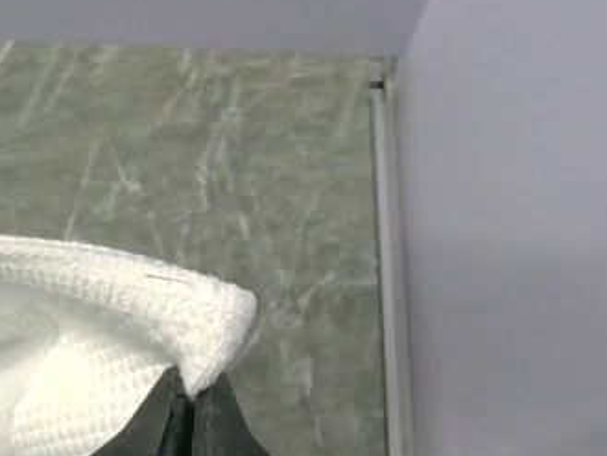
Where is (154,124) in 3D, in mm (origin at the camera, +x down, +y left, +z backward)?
(-90, 132, -636)

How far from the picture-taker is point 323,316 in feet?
1.92

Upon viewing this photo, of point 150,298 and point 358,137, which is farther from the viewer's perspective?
point 358,137

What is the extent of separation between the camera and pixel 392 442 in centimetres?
56.1

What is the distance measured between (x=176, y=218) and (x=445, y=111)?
0.23 metres

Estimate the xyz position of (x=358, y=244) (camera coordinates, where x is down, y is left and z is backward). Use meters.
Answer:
(0.015, -0.045, -0.617)

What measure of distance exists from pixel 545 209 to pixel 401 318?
21.8 cm

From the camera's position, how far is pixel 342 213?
2.057 ft

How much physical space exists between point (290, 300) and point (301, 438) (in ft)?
0.36

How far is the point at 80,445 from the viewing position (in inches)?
6.04

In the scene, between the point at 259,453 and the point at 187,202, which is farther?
the point at 187,202

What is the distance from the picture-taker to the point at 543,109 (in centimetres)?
41.9

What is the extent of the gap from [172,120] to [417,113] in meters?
0.21

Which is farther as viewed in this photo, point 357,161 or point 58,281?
point 357,161

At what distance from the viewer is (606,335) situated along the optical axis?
13.41 inches

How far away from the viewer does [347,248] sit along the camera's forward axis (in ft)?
2.02

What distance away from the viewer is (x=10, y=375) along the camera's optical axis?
0.17m

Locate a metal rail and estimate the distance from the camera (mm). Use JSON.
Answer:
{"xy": [392, 281], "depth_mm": 611}
